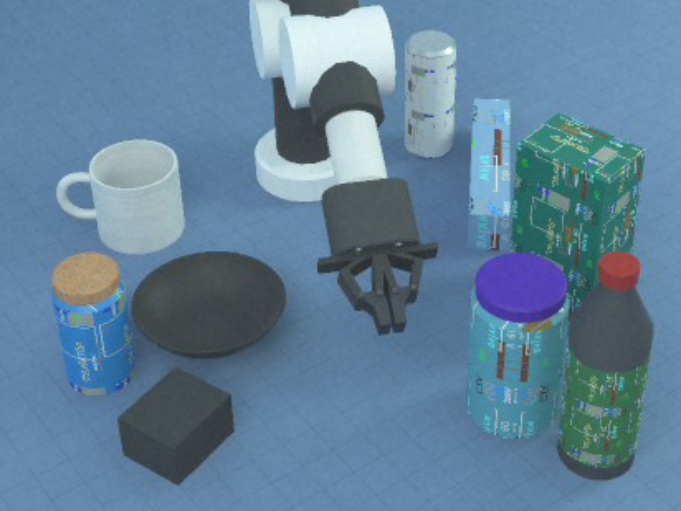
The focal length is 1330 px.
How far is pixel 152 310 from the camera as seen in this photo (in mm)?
1232

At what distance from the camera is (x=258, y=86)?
1559 mm

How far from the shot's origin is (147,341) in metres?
1.22

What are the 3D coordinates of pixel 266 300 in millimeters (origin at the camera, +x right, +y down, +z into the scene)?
(-68, 41, 1239)

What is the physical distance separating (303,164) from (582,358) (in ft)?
1.50

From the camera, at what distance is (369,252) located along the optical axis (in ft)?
3.65

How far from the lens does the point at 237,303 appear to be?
49.39 inches

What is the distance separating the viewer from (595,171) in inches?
44.31

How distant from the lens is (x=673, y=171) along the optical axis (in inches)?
55.49

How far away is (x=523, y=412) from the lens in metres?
1.09

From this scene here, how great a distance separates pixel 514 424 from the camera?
1101mm

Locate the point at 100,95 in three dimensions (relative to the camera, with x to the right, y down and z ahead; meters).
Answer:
(-0.280, -0.187, 1.553)

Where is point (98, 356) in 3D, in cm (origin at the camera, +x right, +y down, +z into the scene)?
(-20.4, 8.4, 113.5)
